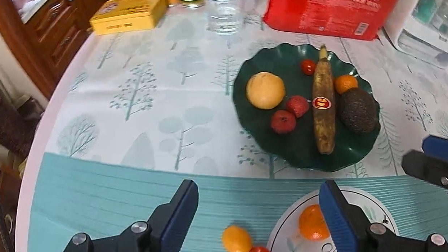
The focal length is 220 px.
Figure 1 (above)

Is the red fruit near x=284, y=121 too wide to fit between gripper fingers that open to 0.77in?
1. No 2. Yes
2. Yes
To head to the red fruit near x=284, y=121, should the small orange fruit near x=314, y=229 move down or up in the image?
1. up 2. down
1. up
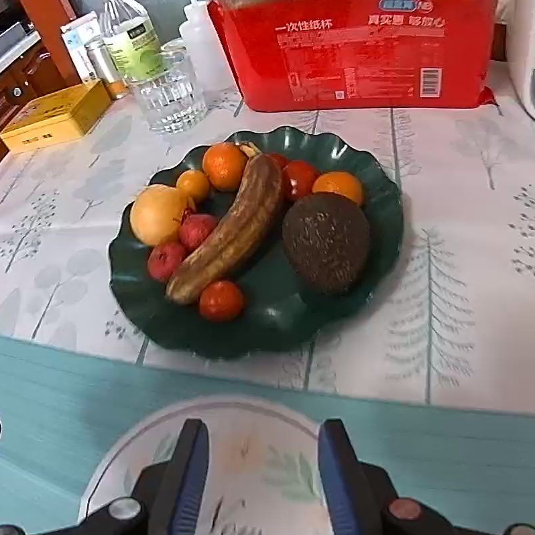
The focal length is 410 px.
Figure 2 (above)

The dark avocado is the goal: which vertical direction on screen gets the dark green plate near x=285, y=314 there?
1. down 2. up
2. up
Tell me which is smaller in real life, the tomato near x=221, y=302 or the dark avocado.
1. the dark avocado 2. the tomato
2. the tomato
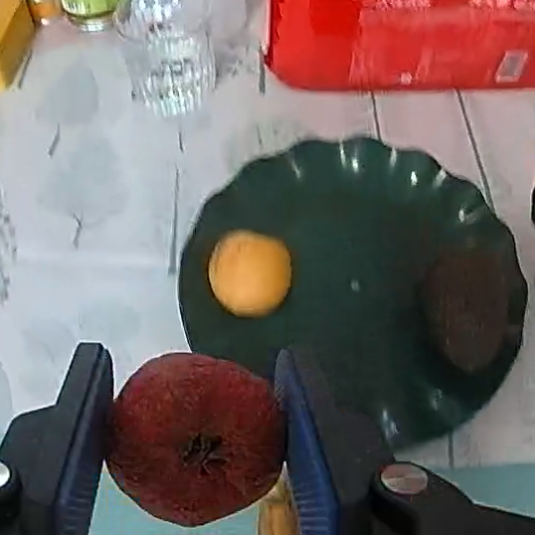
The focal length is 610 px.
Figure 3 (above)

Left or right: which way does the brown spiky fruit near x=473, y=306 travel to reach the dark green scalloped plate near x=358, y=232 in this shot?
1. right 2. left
2. left
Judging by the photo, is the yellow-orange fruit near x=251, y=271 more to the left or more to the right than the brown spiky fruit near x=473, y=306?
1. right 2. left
2. left
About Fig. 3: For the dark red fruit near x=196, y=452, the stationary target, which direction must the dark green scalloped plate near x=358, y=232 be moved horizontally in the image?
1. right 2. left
2. left
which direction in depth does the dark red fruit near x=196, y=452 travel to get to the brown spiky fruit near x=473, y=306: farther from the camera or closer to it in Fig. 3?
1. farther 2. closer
1. farther
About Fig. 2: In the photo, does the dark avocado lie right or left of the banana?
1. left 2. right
2. right
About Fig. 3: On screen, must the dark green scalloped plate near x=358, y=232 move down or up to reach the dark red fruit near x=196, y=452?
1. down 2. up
1. down
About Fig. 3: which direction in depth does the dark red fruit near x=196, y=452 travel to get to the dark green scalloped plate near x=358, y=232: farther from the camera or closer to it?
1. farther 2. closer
1. farther
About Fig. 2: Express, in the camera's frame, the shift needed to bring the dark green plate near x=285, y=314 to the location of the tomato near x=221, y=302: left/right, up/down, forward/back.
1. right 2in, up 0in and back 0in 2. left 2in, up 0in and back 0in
2. left 2in, up 0in and back 0in
